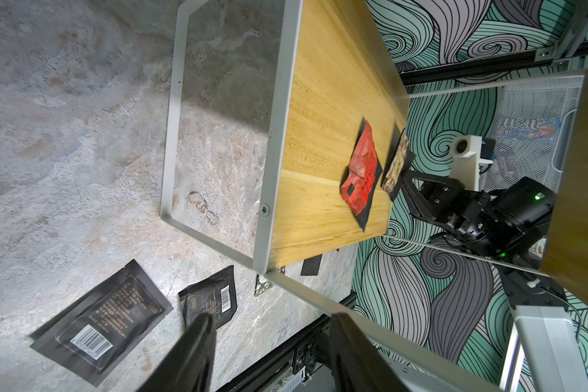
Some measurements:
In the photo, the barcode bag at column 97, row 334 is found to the left of the gripper.
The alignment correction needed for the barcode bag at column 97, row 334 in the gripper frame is 169 mm to the left and 115 mm down.
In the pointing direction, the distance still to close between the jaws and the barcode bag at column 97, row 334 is 72 mm.
